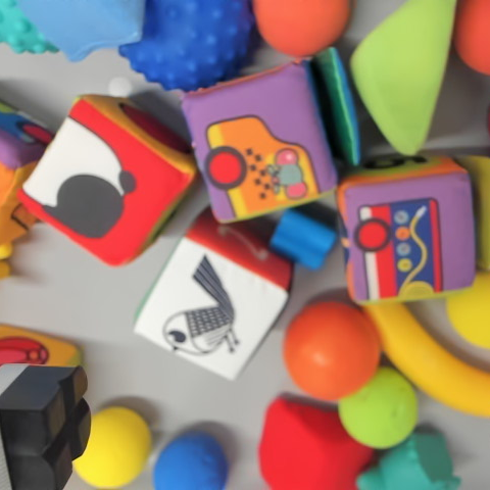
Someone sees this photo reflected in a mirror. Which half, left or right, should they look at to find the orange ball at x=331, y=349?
left
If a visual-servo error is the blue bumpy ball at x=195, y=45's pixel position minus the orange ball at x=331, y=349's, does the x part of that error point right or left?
left
